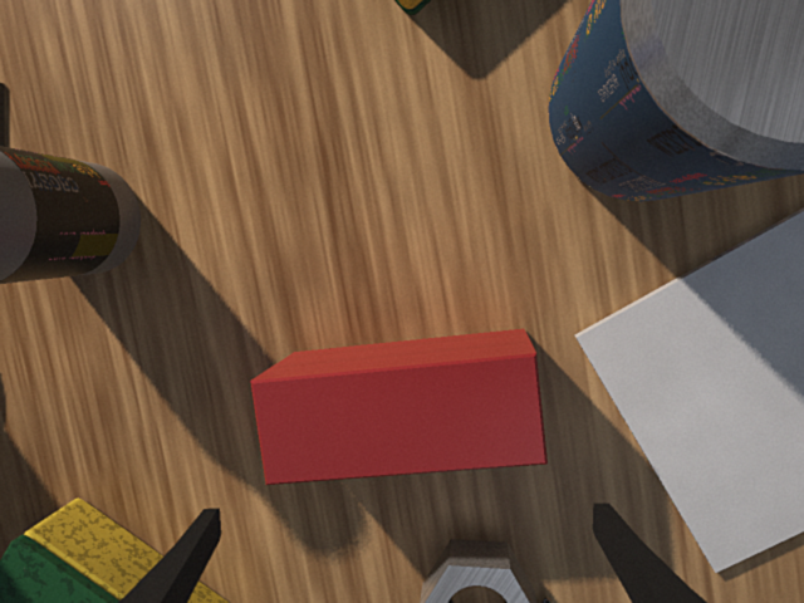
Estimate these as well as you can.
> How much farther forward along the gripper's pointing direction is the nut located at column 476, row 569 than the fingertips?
about 8.8 centimetres
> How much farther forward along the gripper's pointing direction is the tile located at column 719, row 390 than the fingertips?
about 9.7 centimetres
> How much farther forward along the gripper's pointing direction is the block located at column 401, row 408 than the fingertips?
about 6.5 centimetres
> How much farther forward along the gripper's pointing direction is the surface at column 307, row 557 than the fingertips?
about 11.6 centimetres
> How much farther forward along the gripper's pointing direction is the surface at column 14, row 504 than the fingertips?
about 13.2 centimetres
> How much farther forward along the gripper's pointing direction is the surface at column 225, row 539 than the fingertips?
about 12.0 centimetres
